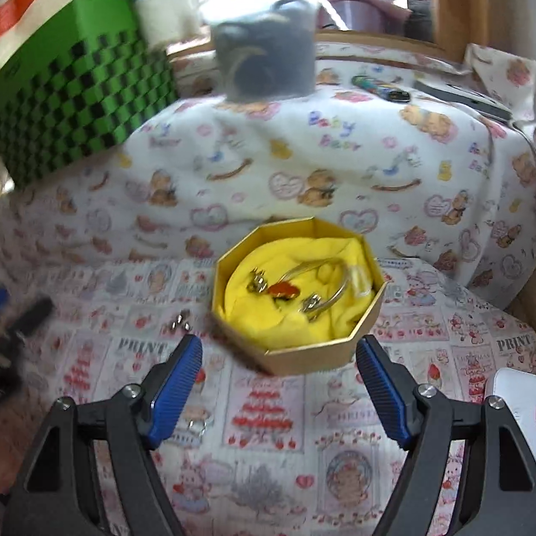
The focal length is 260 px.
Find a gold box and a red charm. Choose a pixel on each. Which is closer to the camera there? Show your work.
Gold box: at (327, 355), depth ~ 15.1 cm
Red charm: at (282, 290), depth ~ 20.1 cm
Compare the depths: 15.1 < 20.1
Answer: gold box
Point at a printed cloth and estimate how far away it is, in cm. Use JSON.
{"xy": [289, 456], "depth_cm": 13.0}
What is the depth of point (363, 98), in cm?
15.3
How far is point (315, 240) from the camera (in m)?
0.214
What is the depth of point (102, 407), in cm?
6.2
